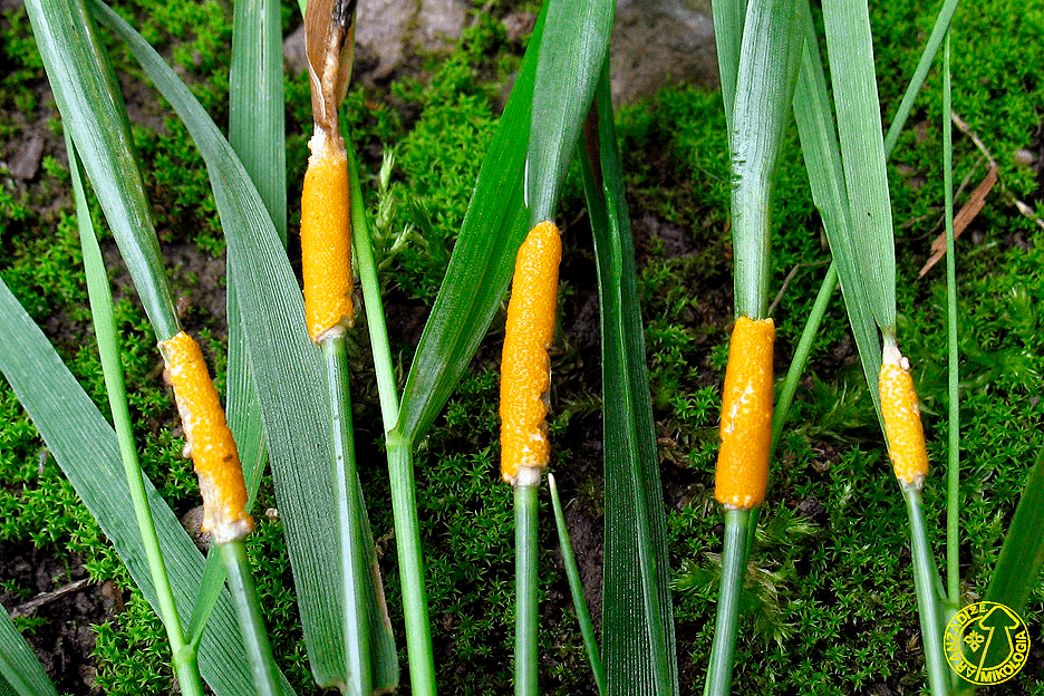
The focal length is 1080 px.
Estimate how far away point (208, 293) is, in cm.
19.0
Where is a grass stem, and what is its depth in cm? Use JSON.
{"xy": [951, 331], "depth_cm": 15.3}
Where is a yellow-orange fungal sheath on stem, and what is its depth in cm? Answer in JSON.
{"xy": [529, 356], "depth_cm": 14.4}
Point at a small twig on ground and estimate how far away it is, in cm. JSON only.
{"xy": [963, 218], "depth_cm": 19.1}
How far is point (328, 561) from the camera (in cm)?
14.7
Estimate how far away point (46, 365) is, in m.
0.161
